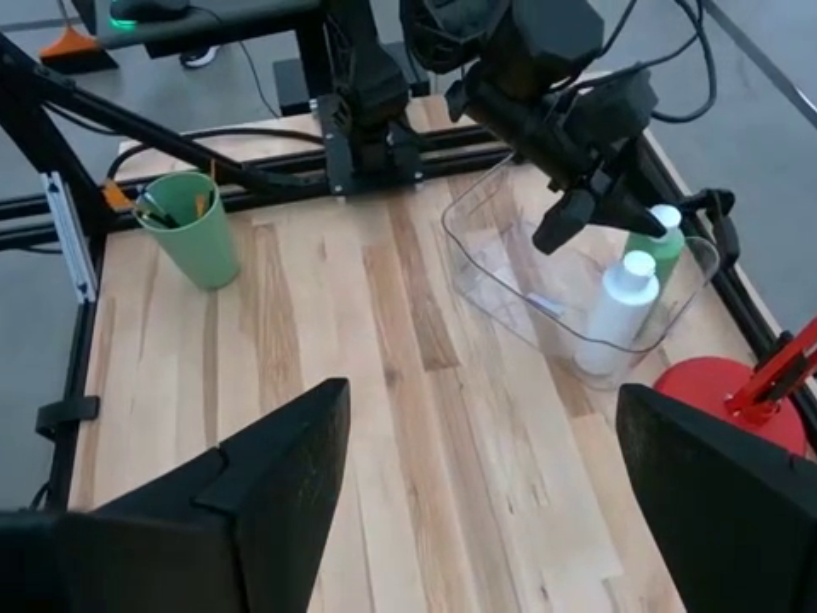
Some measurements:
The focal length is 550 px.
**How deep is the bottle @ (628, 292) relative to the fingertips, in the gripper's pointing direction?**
356 millimetres.

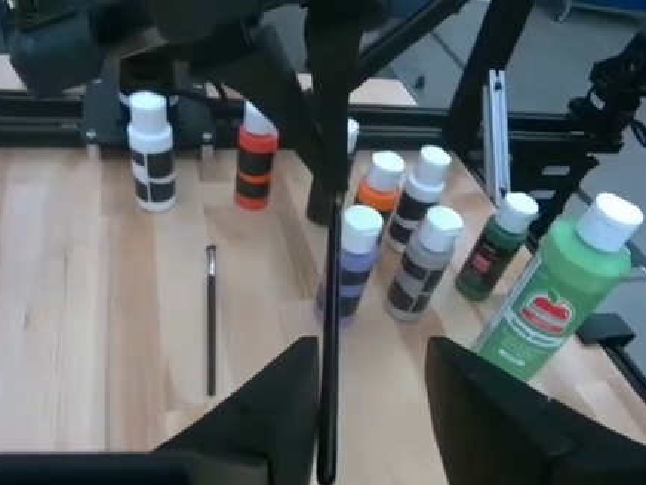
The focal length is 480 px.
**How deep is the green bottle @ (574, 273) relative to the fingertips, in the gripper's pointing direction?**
164 millimetres.

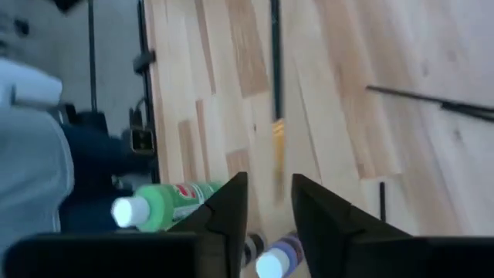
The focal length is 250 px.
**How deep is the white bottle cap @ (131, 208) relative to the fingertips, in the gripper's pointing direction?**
103 millimetres.

